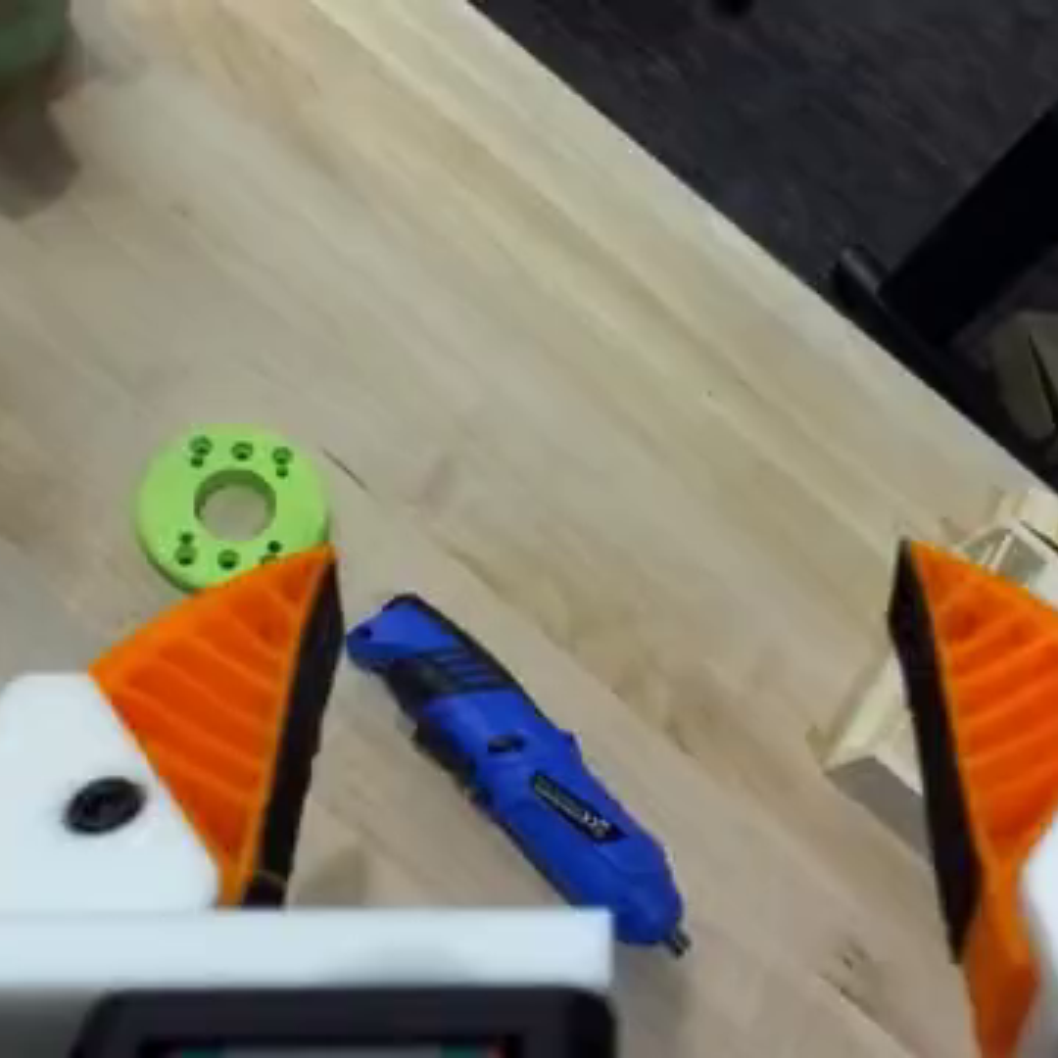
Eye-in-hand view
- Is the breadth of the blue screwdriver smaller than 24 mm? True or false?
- false
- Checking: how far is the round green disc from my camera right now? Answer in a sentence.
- It's about 539 mm away.
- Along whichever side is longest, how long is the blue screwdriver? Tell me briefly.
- 218 mm end to end.
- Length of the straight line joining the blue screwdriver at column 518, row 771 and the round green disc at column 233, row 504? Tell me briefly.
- 196 mm or so.
